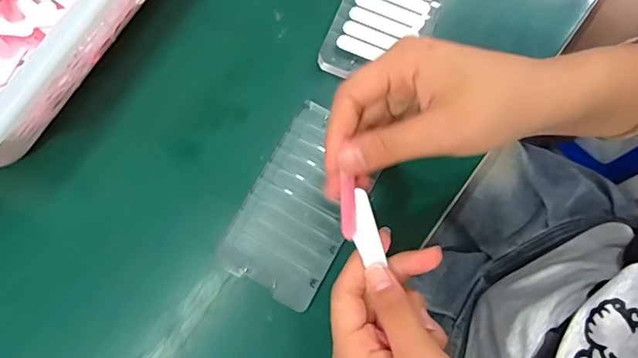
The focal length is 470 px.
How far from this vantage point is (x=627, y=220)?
494mm

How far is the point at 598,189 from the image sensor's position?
0.50 m

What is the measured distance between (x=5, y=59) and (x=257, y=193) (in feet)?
0.59

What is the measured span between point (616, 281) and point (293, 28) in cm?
28.8

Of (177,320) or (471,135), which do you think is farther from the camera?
(177,320)

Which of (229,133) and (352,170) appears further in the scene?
(229,133)

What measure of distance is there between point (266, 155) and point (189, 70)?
0.259ft

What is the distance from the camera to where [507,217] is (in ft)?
1.62

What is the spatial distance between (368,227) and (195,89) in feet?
0.52

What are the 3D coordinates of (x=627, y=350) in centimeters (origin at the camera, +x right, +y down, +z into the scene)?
(19.1, 10.6, 29.0)

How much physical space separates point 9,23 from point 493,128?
0.984ft

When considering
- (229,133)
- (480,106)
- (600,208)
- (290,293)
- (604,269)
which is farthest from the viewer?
(600,208)

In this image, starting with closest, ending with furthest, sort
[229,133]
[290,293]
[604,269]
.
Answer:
[290,293] < [229,133] < [604,269]

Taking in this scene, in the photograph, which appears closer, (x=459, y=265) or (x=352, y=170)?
(x=352, y=170)

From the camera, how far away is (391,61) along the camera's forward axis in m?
0.23

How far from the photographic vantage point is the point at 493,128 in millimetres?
231

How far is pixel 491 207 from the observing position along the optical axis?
1.638 feet

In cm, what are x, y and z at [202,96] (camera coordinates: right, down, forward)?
(-8.0, -5.7, 32.2)

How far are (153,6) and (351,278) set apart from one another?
0.23m

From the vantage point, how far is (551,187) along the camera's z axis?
0.49 meters

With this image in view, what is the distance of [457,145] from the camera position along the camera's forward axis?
0.23 meters

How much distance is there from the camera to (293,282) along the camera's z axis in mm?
289

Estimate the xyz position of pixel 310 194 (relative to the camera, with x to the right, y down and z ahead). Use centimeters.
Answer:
(-0.6, 1.0, 30.3)
